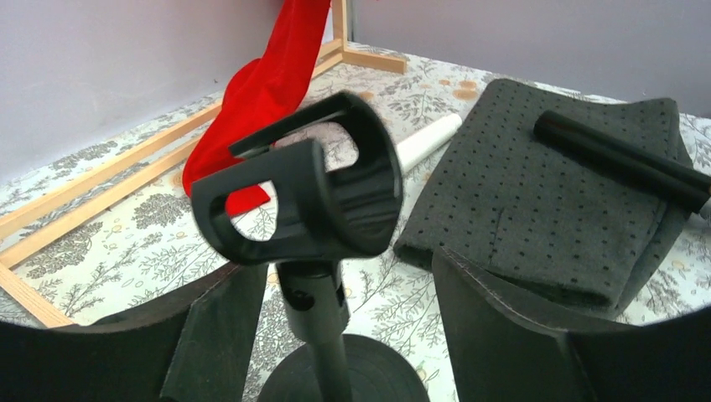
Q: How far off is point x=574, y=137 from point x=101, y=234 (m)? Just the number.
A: 0.526
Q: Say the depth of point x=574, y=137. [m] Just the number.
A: 0.413
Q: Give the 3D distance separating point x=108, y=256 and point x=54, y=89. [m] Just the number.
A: 0.281
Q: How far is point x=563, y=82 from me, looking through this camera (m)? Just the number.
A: 0.649
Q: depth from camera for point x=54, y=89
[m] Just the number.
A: 0.463
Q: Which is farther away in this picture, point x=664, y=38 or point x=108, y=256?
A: point x=664, y=38
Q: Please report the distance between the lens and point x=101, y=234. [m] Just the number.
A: 0.365
